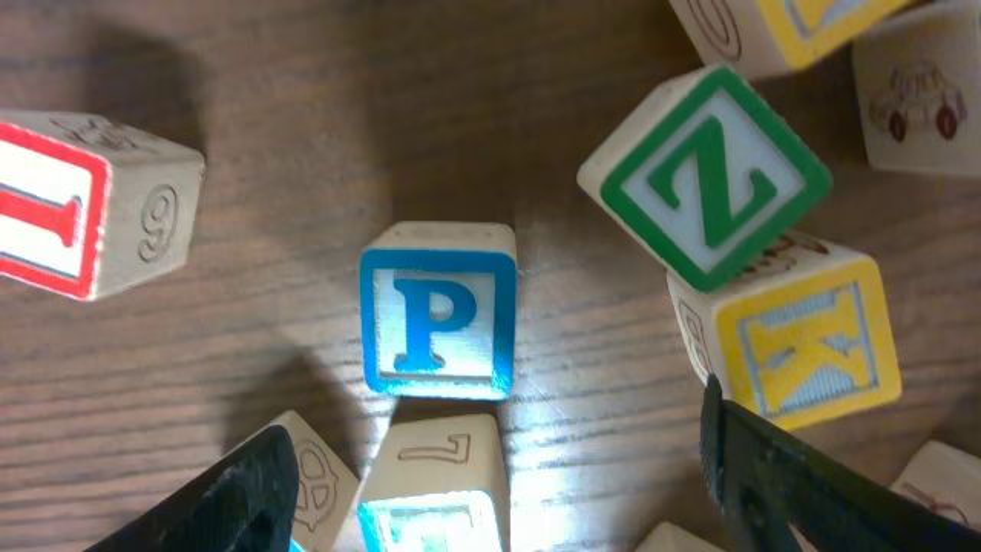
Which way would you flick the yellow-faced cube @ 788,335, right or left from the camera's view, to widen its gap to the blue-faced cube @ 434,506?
right
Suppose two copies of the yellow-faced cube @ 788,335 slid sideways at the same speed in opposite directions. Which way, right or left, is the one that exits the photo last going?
left
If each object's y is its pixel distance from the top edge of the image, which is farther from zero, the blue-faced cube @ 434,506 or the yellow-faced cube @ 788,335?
the blue-faced cube
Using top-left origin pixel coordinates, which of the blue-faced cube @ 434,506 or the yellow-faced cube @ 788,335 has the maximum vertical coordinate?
the blue-faced cube
